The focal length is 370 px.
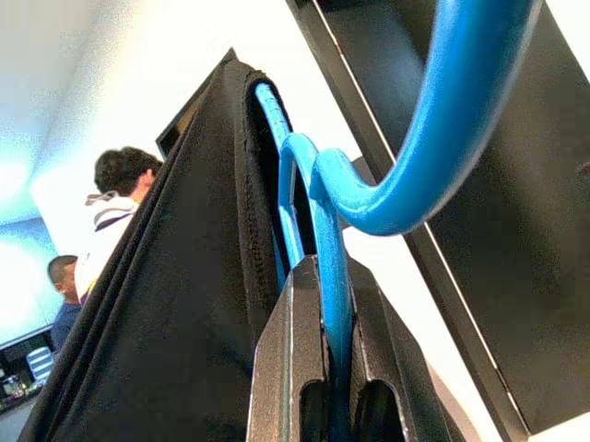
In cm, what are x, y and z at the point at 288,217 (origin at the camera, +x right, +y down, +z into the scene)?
(-0.2, 0.1, 11.5)

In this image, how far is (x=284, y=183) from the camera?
116 millimetres

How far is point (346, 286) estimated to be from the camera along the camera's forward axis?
7.2 centimetres

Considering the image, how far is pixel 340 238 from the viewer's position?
73 millimetres

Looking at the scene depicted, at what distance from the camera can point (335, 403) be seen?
0.068 meters

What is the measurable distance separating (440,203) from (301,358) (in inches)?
1.41

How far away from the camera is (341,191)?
65 mm

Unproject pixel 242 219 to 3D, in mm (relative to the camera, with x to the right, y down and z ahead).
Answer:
(-16, 2, 118)

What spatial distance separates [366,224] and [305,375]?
0.028 meters

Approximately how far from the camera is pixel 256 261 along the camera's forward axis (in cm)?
11.6

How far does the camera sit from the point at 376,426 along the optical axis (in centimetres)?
6.6

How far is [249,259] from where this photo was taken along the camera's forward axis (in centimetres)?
11.6

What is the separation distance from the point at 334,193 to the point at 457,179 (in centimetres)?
2.0

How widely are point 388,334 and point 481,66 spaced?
0.159ft

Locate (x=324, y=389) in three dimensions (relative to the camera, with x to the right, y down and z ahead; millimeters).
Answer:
(5, 30, 63)

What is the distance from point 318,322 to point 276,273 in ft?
0.149

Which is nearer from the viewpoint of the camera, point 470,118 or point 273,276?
point 470,118

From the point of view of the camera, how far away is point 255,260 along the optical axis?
0.381 feet

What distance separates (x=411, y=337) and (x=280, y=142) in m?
0.070
